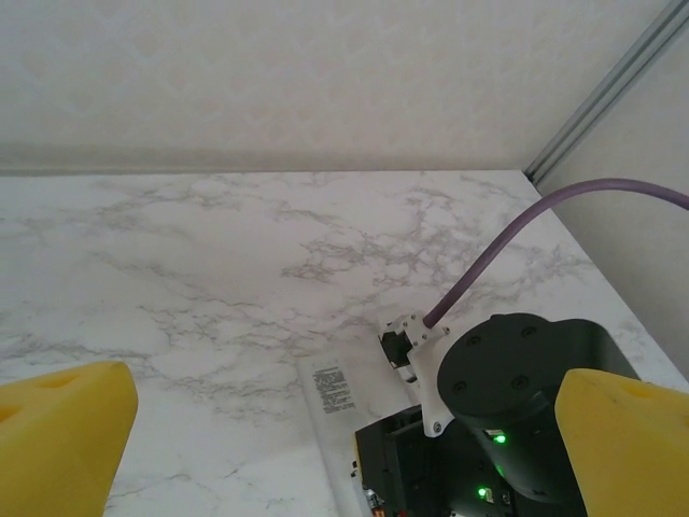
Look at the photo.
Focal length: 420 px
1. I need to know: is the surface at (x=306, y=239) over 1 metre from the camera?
no
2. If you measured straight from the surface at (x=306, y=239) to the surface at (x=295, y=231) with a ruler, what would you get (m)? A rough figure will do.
approximately 0.02 metres
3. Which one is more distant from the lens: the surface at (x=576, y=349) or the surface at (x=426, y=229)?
the surface at (x=426, y=229)
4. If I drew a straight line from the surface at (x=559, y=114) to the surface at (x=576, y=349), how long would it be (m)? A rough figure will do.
approximately 0.73 metres
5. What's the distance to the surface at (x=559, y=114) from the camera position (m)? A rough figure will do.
approximately 0.76 metres
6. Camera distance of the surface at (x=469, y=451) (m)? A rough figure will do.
approximately 0.24 metres
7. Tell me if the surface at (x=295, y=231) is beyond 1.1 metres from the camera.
no
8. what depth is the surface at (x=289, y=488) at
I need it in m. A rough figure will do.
approximately 0.36 metres
